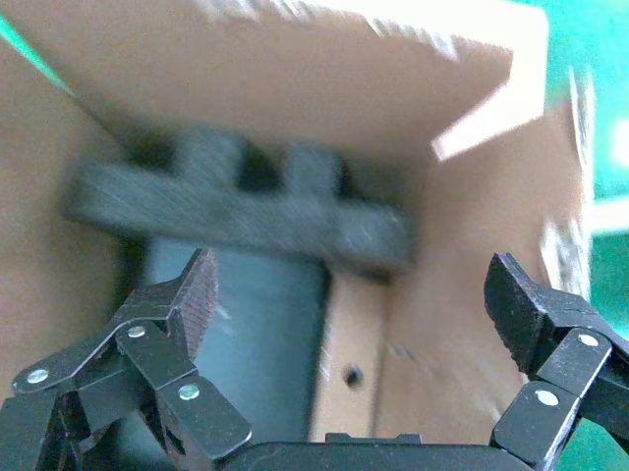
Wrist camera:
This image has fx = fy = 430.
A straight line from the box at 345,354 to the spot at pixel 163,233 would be 183 mm long.
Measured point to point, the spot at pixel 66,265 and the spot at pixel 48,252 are 23 mm apart.
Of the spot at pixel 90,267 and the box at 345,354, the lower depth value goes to the spot at pixel 90,267.
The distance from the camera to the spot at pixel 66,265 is 288 mm.
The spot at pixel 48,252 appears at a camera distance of 267 mm.
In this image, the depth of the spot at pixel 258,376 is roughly 383 mm.
